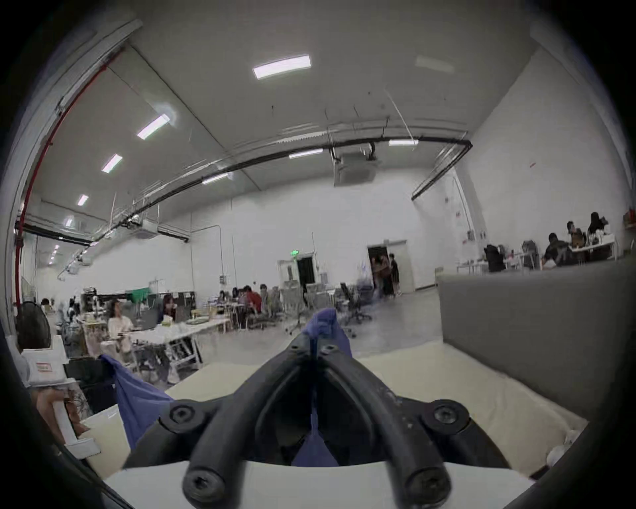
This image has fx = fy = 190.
What's the as-the-crow-flies distance from the point at (258, 346) to the point at (256, 320) in m? Answer in a sentence.
=> From the point at (258, 346) to the point at (256, 320) it is 1.70m.
What's the as-the-crow-flies distance from the point at (166, 297) to the point at (271, 225) in m? Answer in a sentence.
=> From the point at (166, 297) to the point at (271, 225) it is 4.18m.
What's the as-the-crow-flies distance from the point at (451, 346) to the point at (424, 388) in m? Answer in a sentence.
=> From the point at (451, 346) to the point at (424, 388) it is 0.51m.
Does the camera see the point at (256, 320) at a greater distance than the point at (223, 371)? Write 1 for yes and 0 for no.
=> 1
What's the range from the camera to the point at (451, 346) in m? Tell me briefly.
=> The point at (451, 346) is at a depth of 1.00m.
the point at (271, 225) vs the point at (424, 388), which is further away
Answer in a sentence.
=> Depth comparison of the point at (271, 225) and the point at (424, 388): the farther is the point at (271, 225).
Please tell me the depth of the point at (258, 346) as seen from the camera. In m, please. Answer in a sentence.
=> From the viewpoint of this photo, the point at (258, 346) is 3.34m away.
